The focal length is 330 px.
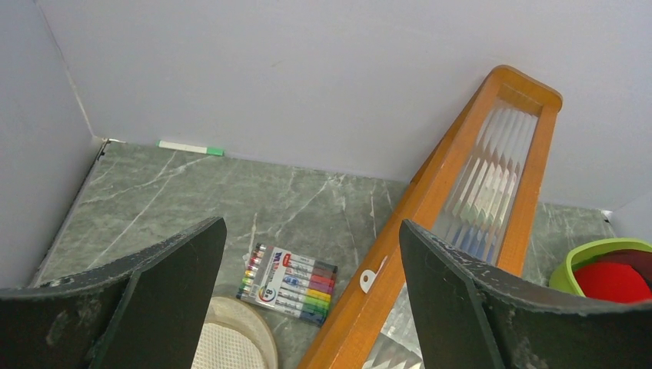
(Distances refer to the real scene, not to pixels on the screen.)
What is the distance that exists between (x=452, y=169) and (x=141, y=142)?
1.847 ft

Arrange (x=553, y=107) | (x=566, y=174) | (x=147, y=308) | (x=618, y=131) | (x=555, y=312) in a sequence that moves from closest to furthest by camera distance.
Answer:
(x=555, y=312) < (x=147, y=308) < (x=553, y=107) < (x=618, y=131) < (x=566, y=174)

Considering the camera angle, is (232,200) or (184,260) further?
(232,200)

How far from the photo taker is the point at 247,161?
0.653 metres

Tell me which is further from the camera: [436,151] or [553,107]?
[436,151]

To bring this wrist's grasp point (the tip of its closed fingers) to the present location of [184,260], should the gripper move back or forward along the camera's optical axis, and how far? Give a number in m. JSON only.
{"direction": "back", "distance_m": 0.042}

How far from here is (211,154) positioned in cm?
64.3

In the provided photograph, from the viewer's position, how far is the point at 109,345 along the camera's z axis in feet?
0.234

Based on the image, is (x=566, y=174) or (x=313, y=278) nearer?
(x=313, y=278)

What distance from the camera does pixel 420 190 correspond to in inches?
13.67

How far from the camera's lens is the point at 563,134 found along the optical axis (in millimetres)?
618

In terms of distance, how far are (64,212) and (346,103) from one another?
49.8 cm

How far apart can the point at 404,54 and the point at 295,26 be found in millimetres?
163

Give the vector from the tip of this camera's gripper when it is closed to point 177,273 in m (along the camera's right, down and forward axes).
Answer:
(-0.040, 0.009, -0.047)

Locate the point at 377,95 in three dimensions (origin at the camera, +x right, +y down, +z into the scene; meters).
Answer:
(0.085, -0.149, 0.545)

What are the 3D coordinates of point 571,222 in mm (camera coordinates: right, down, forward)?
(574, 84, 764)

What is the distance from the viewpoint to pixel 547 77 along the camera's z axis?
20.49 inches

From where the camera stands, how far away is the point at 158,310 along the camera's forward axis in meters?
0.092

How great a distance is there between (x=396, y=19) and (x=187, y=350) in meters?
0.462

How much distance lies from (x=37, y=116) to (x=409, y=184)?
0.638 meters

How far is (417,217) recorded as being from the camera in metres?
0.293

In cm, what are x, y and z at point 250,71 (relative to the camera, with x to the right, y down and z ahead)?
(-11.6, -17.7, 51.1)

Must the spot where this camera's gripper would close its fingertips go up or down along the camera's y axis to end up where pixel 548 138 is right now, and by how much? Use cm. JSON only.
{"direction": "up", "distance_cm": 7.7}

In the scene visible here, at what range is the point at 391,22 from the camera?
0.452m

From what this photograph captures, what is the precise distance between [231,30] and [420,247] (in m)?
0.449

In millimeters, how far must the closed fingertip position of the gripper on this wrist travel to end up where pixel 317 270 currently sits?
412

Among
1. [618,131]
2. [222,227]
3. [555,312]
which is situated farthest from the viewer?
[618,131]
